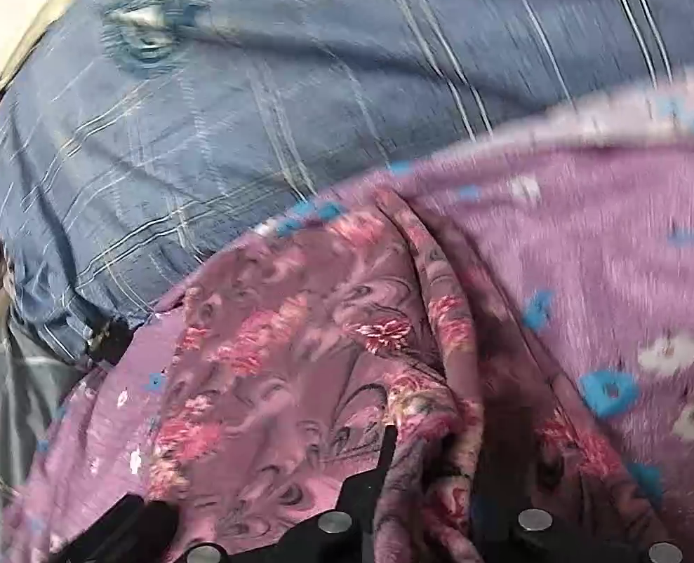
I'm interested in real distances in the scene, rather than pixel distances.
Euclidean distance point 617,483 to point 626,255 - 11.8 cm
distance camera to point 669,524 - 9.5 cm
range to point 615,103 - 23.3 cm
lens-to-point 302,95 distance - 33.4 cm
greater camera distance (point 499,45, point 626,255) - point 499,45
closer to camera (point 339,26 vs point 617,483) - point 617,483
